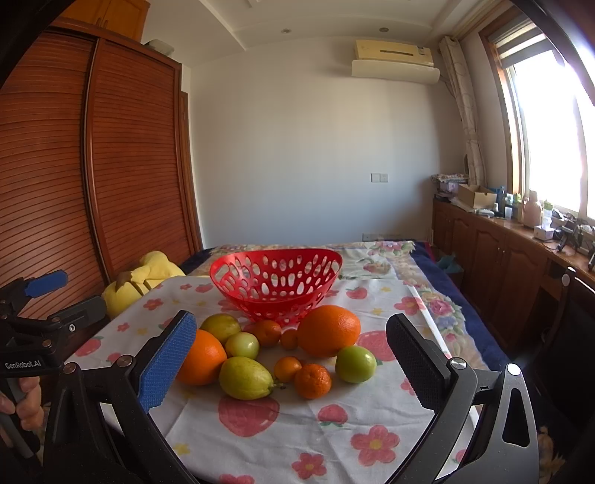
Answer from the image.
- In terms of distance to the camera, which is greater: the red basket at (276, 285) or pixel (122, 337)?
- the red basket at (276, 285)
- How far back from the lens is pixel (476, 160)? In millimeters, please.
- approximately 1399 mm
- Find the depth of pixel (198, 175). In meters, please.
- approximately 2.304 m
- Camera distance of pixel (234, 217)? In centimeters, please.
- approximately 240.2 cm
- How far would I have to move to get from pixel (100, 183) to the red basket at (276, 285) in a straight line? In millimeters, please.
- approximately 873 mm
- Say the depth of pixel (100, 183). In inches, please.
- approximately 27.2 in
